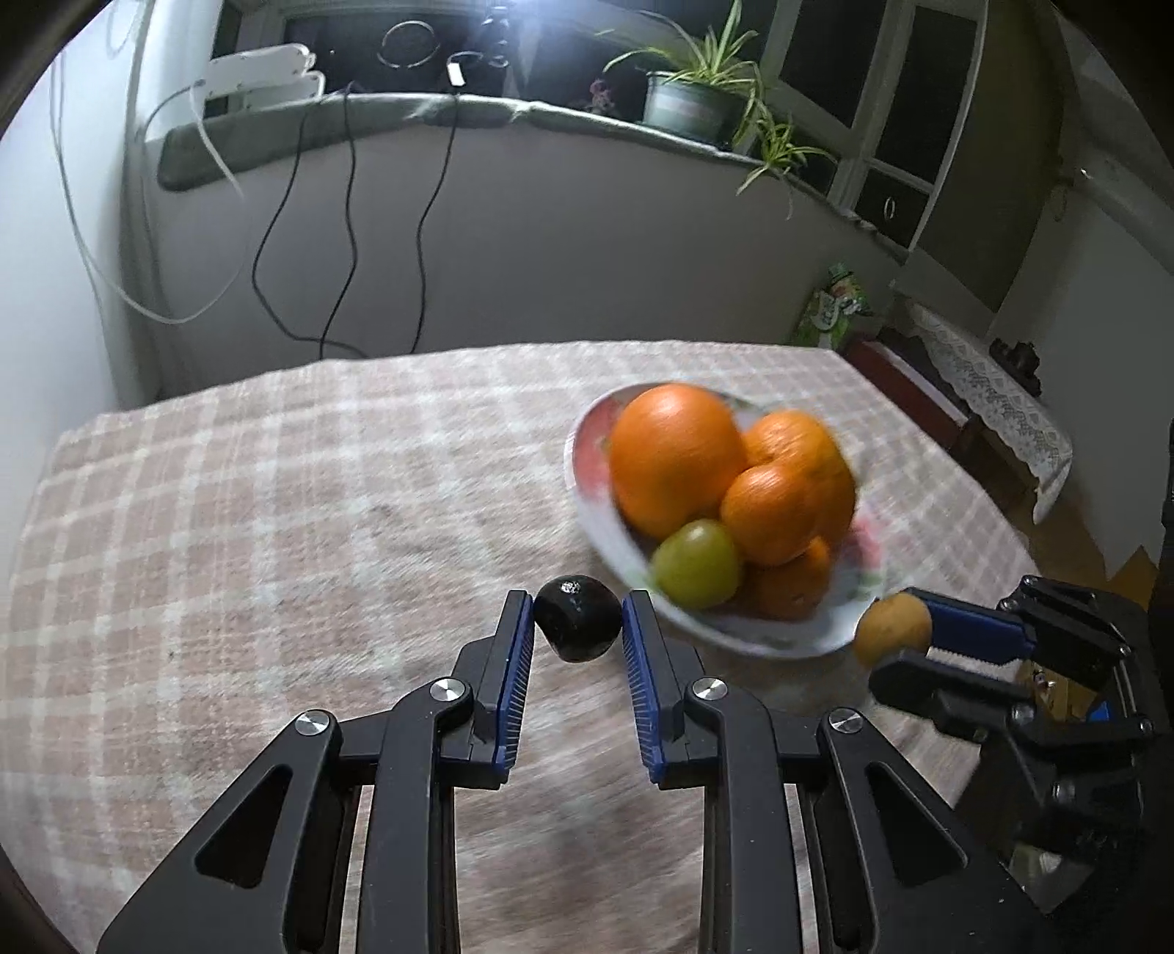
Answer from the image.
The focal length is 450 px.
<question>In this wrist-camera image, is the plate at [858, 577] farther from the camera than the dark fruit at [577, 610] or closer to it? Format: JSON</question>
<answer>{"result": "farther"}</answer>
<question>To get to the potted plant at [690, 111], does the dark fruit at [577, 610] need to travel up or down in the frame? Format: JSON</question>
<answer>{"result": "up"}</answer>
<question>Is the dark fruit at [577, 610] more than 0.01 metres wide from edge to edge? Format: JSON</question>
<answer>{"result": true}</answer>
<question>Which direction on screen, down or up, brings the plate at [858, 577] to the potted plant at [690, 111]? Format: JSON</question>
<answer>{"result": "up"}</answer>
<question>With the camera as the reference point, is the potted plant at [690, 111] closer or farther than the plate at [858, 577]? Format: JSON</question>
<answer>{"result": "farther"}</answer>
<question>To get to the dark fruit at [577, 610], must the plate at [858, 577] move right or left in the picture? Format: JSON</question>
<answer>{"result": "left"}</answer>
